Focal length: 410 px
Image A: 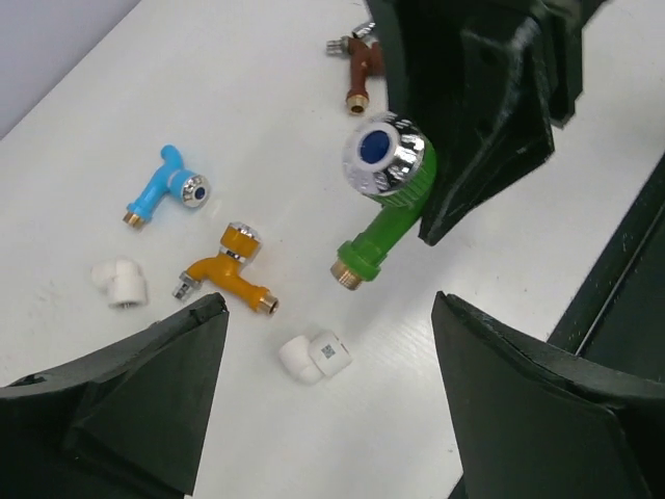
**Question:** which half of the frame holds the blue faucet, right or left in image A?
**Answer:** Left

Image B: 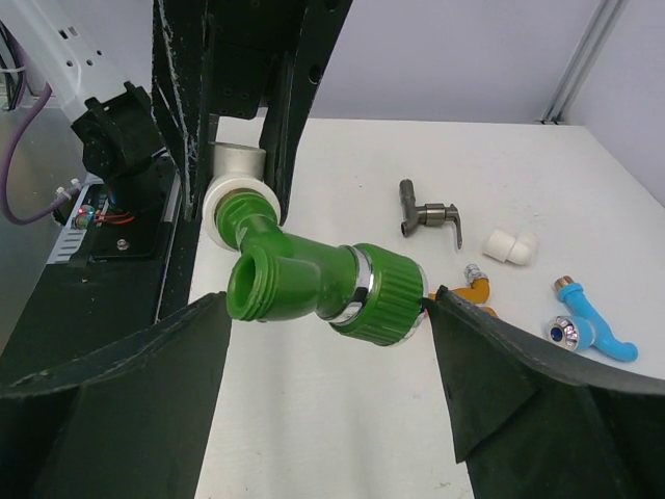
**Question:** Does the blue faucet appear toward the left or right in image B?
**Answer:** Right

